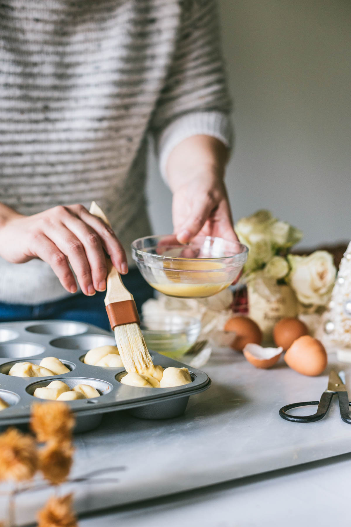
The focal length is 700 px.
The image puts the pastry brush at (124, 316) at a depth of 727 mm.
The z-distance from the camera to the raw dough at (162, 376) is 705 mm.
In camera coordinates, the white flower bouquet has a depth of 972 mm.
As the crow flies, the white flower bouquet at (283, 263) to the raw dough at (162, 376) is 332 mm.
Looking through the camera, the spot at pixel (205, 55) is about 1112 mm away.
In the depth comparison of the clear glass bowl at (188, 264) and the spot at pixel (169, 101), the closer one is the clear glass bowl at (188, 264).
The straight-line distance between the pastry brush at (124, 316) and the clear glass bowl at (188, 264) is 104 mm.
Between the spot at pixel (58, 24) and the spot at pixel (301, 364), the one that comes first in depth is the spot at pixel (301, 364).
